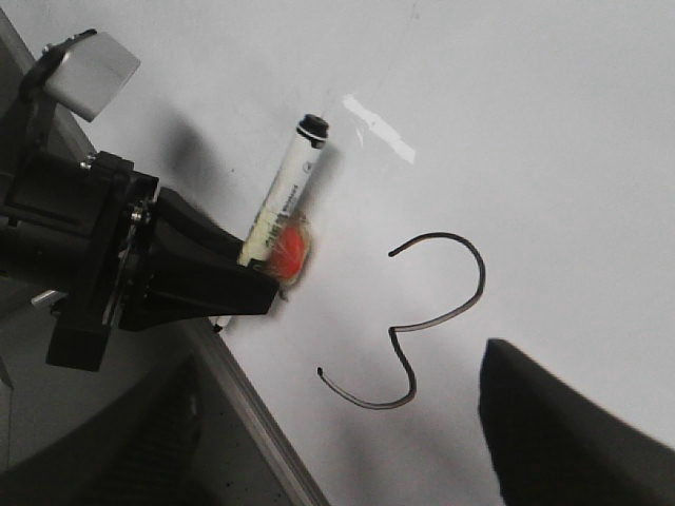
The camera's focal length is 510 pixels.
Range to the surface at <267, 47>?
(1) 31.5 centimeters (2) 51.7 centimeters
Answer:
1
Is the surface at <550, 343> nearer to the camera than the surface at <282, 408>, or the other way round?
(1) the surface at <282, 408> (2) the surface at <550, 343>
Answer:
2
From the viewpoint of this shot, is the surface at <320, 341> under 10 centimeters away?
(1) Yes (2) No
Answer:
2
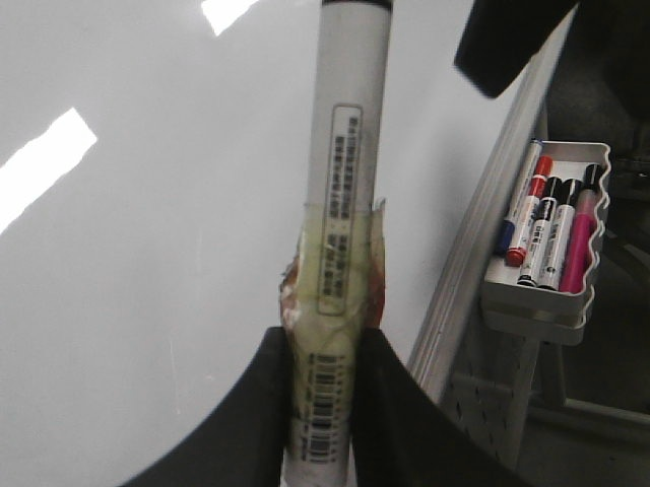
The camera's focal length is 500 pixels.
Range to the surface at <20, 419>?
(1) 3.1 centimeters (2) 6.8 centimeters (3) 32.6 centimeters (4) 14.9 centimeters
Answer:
4
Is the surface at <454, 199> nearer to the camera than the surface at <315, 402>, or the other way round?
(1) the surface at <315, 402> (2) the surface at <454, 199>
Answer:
1
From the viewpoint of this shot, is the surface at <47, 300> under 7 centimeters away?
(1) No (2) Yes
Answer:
1
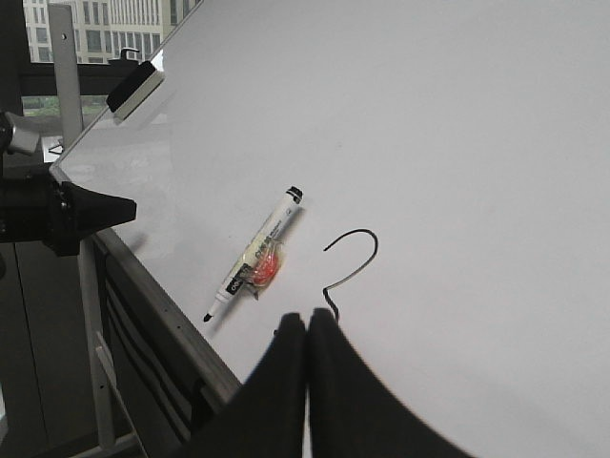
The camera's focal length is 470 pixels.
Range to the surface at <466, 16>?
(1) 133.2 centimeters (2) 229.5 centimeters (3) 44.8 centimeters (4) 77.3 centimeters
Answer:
3
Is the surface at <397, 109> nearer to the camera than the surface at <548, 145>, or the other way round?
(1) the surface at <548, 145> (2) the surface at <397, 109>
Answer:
1
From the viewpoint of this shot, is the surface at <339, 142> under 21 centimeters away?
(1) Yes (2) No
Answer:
2
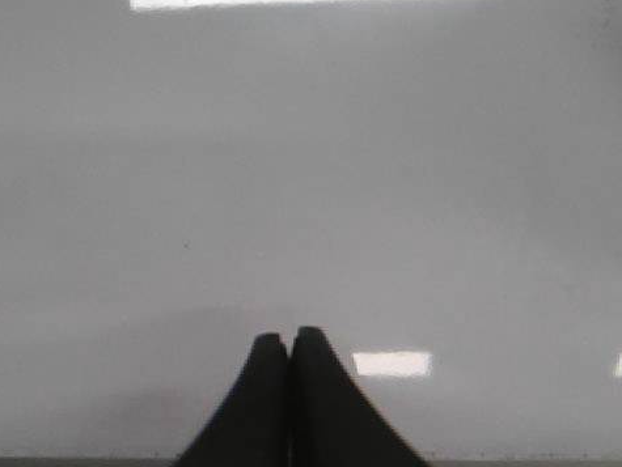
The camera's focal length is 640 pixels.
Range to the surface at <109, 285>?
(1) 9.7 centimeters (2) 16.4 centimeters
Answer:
2
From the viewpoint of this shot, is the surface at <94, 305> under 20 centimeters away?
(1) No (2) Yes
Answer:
2
